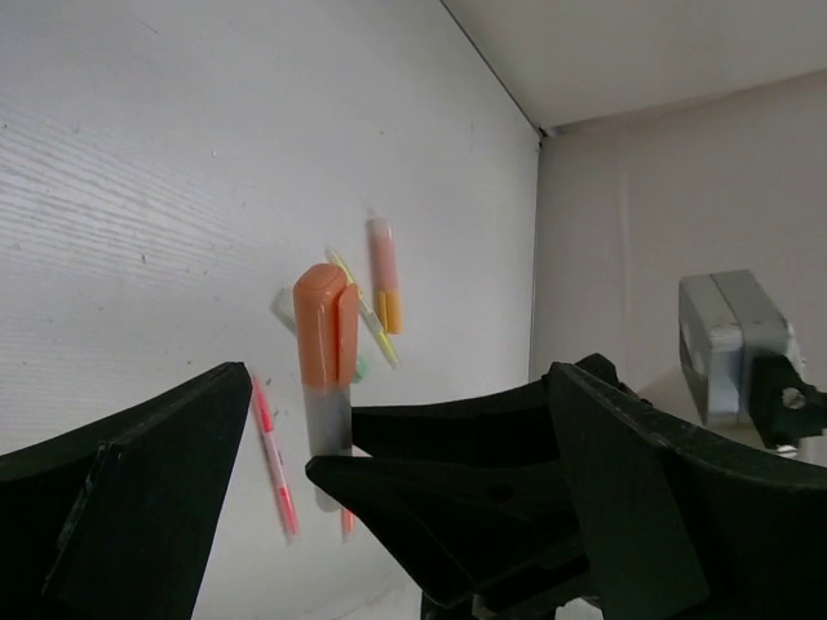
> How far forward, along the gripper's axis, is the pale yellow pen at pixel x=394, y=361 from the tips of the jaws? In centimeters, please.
approx. 21.9 cm
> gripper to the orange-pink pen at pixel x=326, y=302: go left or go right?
left
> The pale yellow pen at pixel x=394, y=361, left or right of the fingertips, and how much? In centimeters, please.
left by 1.7 cm
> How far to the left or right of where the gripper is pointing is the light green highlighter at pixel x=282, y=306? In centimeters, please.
left by 10.2 cm
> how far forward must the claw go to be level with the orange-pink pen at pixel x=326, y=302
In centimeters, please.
approx. 2.4 cm
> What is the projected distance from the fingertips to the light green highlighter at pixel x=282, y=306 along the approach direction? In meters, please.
approx. 0.182 m
